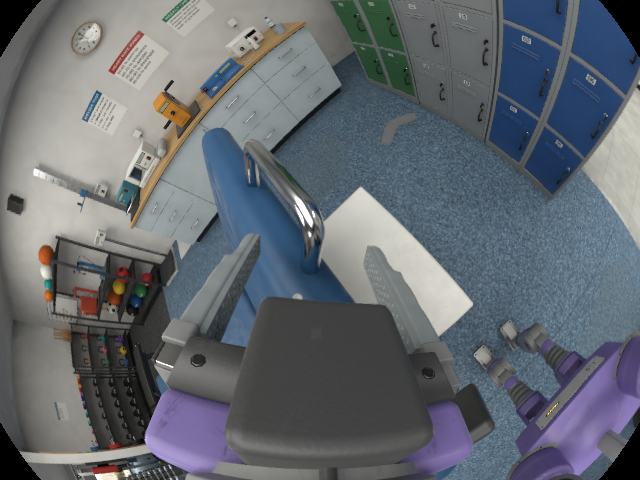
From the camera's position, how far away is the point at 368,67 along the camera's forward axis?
58.24 inches

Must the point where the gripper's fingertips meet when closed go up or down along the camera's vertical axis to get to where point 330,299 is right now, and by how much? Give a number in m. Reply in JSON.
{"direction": "down", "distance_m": 0.043}

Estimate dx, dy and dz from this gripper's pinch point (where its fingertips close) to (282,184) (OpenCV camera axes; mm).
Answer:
(-24, -51, -1)

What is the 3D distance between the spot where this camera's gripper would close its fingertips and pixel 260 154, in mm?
104

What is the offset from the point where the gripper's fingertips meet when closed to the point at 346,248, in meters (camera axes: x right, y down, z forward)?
(0.095, 0.021, 0.583)

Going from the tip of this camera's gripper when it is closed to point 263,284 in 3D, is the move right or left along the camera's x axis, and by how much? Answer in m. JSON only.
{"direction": "left", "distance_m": 0.054}

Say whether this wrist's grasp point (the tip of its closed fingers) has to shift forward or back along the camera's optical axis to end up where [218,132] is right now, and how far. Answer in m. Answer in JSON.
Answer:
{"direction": "forward", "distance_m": 0.193}

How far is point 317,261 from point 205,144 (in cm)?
33.7

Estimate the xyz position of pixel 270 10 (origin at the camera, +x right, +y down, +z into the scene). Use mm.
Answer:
(-459, -2126, 1225)

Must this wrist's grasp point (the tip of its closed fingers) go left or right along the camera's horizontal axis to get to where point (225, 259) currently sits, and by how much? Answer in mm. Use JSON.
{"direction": "left", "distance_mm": 50}

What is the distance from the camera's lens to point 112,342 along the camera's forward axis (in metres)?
2.717

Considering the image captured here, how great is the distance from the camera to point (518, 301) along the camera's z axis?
0.858 meters

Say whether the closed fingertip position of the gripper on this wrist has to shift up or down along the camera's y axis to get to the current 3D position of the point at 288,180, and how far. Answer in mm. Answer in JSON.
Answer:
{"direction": "up", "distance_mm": 54}

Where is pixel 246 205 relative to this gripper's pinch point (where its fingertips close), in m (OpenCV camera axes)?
(-0.080, -0.048, 0.078)

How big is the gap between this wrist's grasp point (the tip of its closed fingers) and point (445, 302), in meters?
0.570

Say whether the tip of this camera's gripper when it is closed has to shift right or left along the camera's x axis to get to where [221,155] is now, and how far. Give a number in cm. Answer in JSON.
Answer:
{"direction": "left", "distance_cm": 15.1}

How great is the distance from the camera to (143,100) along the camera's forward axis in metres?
1.247

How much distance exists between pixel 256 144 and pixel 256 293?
25.2 centimetres

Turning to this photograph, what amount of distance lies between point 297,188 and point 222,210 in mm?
256

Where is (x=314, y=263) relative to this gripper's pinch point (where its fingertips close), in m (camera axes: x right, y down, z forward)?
(0.001, 0.012, 0.014)
